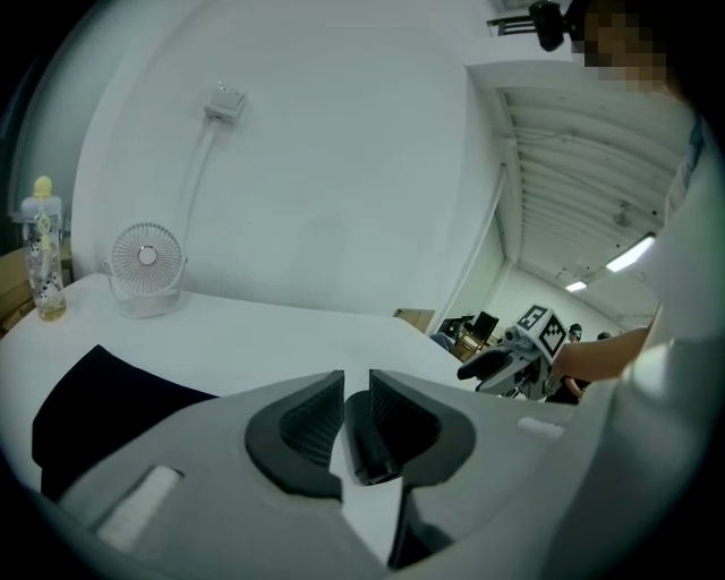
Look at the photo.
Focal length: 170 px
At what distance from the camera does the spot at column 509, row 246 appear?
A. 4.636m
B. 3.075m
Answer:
B
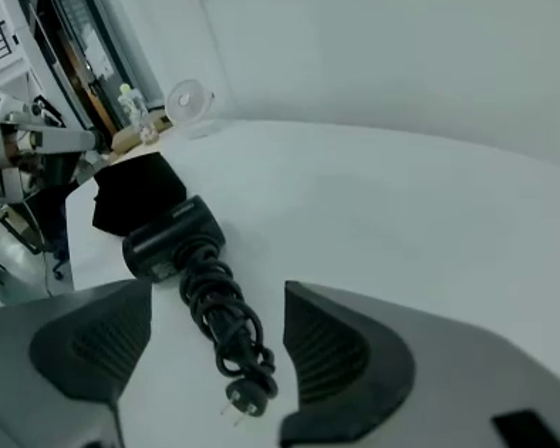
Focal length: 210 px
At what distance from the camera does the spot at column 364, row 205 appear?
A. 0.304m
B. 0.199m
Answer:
A
